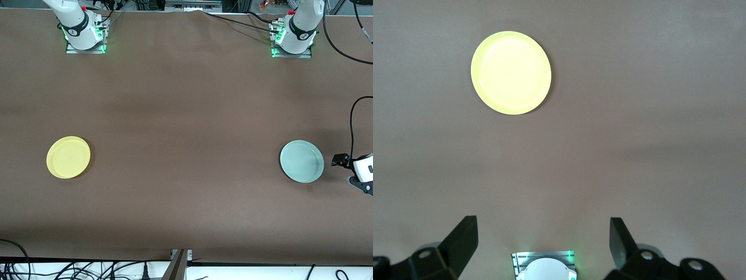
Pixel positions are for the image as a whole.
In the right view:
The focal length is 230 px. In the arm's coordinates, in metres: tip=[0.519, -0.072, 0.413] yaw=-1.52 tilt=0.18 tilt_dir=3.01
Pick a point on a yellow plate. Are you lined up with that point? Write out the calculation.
Yellow plate: pixel (511, 73)
Where the gripper would land: (559, 116)
Gap right in the picture ~ -0.113 m
Gap up in the picture ~ 0.106 m
Picture right, in the arm's axes = (cos(yaw), sin(yaw)) = (cos(-1.52), sin(-1.52)) = (0.051, -0.999)
Picture up, in the arm's axes = (-sin(yaw), cos(yaw)) = (0.999, 0.051)
Move = gap right * picture right + gap up * picture up = -0.113 * (0.051, -0.999) + 0.106 * (0.999, 0.051) = (0.100, 0.118) m
Goal = tip + move = (0.519, -0.072) + (0.100, 0.118) = (0.619, 0.046) m
Length of the move = sqrt(0.100**2 + 0.118**2) = 0.155 m
Lined up (within 0.02 m)? 0.155 >= 0.02, so no
